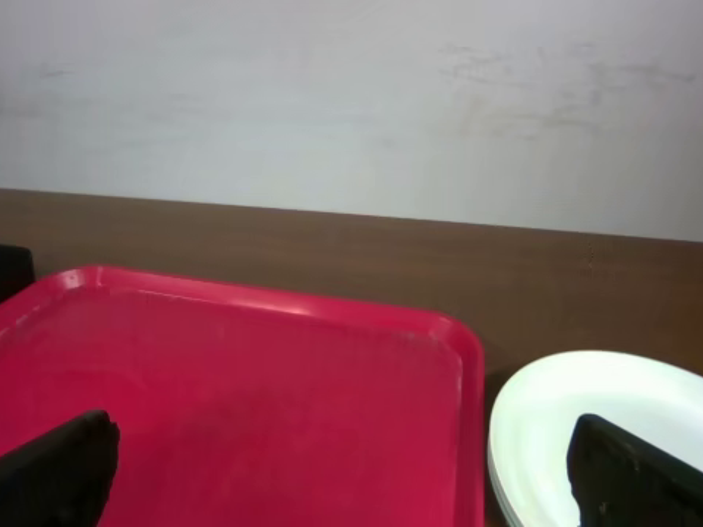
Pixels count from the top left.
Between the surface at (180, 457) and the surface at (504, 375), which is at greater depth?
The surface at (504, 375)
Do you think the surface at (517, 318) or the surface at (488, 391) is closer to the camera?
The surface at (488, 391)
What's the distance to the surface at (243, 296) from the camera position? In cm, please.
43.9 centimetres
